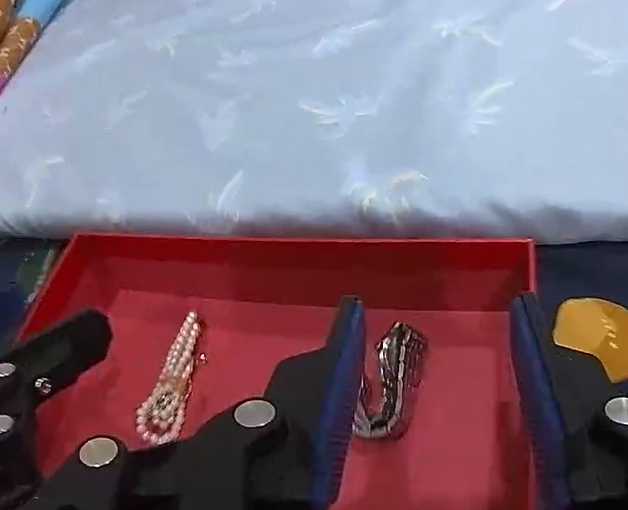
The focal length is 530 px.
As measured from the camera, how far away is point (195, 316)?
10.41 inches

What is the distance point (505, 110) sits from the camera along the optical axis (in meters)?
0.264

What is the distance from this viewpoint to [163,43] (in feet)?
1.429

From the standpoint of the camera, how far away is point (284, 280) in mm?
251

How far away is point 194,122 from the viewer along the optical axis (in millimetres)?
339

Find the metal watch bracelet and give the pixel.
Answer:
(394, 382)

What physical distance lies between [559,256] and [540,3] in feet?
0.701

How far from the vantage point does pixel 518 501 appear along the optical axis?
0.175 m

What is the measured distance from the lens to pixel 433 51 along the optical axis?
1.040ft

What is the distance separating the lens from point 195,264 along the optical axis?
26.2 centimetres

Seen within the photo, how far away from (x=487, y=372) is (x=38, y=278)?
0.306 metres

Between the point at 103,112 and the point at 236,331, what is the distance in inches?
8.97

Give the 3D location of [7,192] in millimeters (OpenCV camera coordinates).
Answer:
(-242, -38, 362)

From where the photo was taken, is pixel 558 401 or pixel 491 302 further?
pixel 491 302

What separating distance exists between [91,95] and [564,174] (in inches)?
14.75

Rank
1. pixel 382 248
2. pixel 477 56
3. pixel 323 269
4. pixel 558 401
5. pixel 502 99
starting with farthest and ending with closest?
pixel 477 56, pixel 502 99, pixel 323 269, pixel 382 248, pixel 558 401

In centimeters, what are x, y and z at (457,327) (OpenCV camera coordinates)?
(6.3, 3.3, 22.9)

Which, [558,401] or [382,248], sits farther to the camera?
[382,248]
